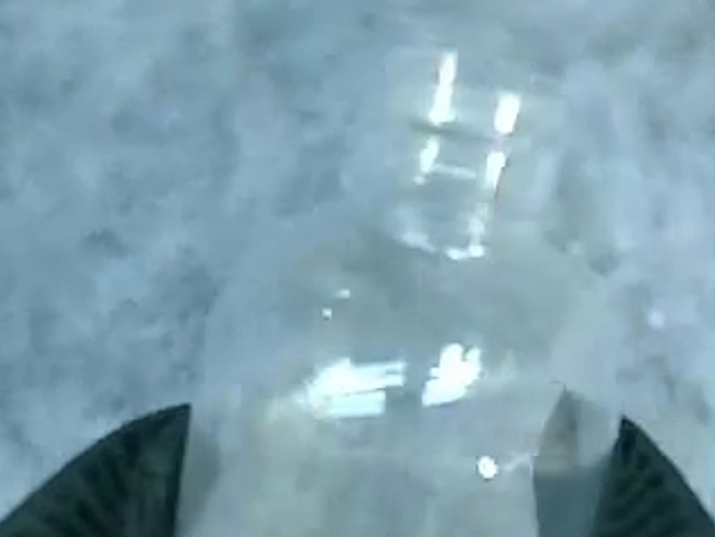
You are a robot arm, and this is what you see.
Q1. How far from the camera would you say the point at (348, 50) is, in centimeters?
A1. 11.0

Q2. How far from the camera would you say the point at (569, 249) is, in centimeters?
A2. 11.5

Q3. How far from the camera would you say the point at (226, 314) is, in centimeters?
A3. 12.1

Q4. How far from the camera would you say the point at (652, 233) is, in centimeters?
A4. 11.7

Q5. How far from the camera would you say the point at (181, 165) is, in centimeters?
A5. 11.6

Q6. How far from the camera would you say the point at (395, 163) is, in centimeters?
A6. 11.2

